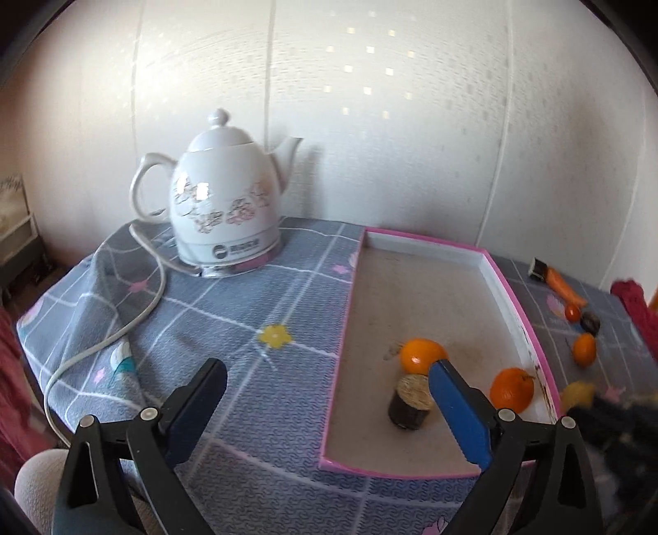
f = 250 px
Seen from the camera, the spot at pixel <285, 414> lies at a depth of 6.2 inches.
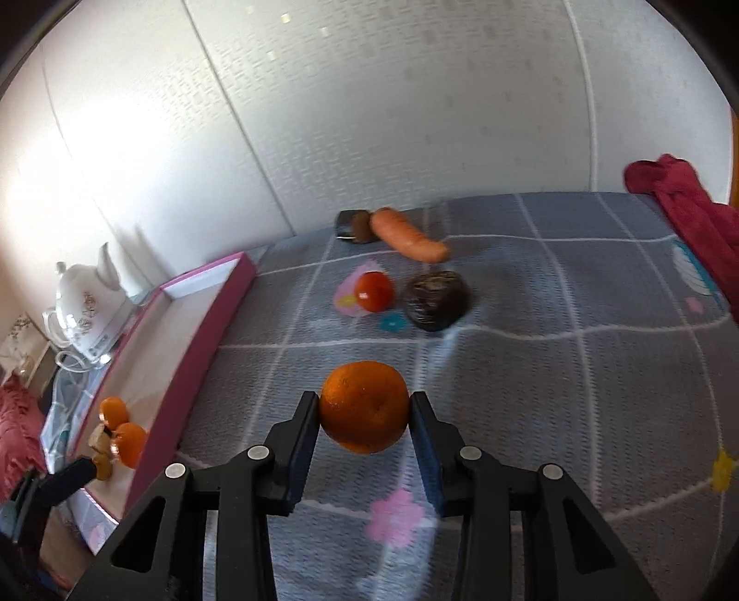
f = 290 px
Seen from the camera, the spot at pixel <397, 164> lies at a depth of 10.7 inches.
